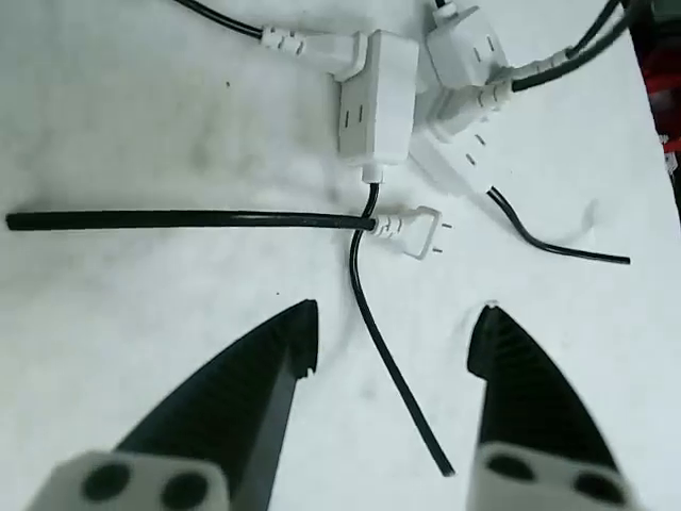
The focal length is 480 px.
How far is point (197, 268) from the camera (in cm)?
17.4
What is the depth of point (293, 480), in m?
0.197
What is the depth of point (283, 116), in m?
0.195
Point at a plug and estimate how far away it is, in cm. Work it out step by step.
Pixel: (410, 229)
Opposite edges: (402, 252), (419, 207)
Size in pixels = √((419 − 402)² + (252 − 207)²) = 48 px
Real size ≈ 2.3 cm
Distance from the camera = focal length × real size / size in pixels = 480 × 2.3 / 48 = 23.0 cm
